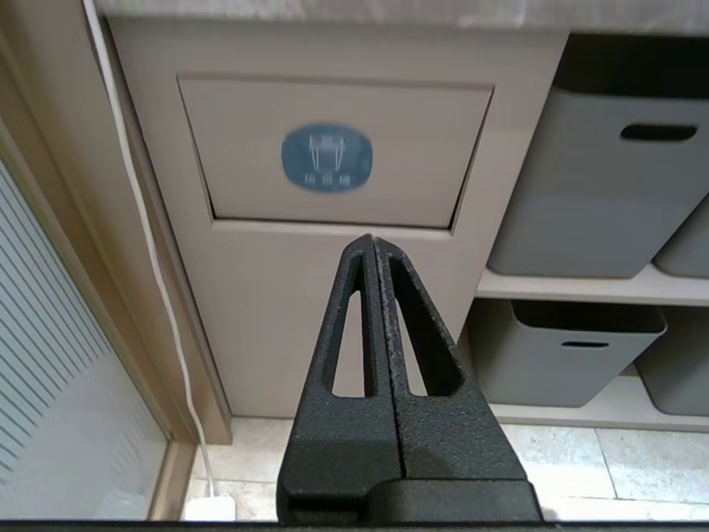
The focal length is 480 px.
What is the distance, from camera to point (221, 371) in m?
0.918

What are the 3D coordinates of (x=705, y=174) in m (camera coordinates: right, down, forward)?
(0.400, -0.104, 0.563)

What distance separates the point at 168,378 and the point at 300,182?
0.466 m

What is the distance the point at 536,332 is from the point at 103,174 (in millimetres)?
689

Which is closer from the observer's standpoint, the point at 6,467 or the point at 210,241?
the point at 6,467

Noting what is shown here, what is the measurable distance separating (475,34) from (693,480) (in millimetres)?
1022

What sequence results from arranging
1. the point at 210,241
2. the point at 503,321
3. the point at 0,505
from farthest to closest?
the point at 503,321 > the point at 210,241 > the point at 0,505

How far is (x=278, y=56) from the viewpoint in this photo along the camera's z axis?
0.437m

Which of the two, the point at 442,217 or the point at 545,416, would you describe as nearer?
the point at 442,217

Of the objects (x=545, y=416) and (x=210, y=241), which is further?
(x=545, y=416)

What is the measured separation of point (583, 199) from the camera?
0.601 metres

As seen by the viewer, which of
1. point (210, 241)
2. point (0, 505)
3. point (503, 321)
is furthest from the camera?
point (503, 321)

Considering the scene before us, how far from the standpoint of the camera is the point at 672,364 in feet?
3.212

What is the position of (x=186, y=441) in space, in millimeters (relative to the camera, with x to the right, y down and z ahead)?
(-341, 355, 945)

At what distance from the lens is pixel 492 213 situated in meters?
0.582

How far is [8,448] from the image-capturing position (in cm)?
46.0

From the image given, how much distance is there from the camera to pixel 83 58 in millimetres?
399

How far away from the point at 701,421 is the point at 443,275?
0.756 metres

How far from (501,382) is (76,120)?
853 millimetres

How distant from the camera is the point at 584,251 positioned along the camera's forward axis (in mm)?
680

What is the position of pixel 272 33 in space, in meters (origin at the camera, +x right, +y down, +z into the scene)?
(-0.073, -0.205, 0.421)

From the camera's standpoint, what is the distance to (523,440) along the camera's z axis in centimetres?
102.1

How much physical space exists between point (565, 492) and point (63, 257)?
0.974 metres
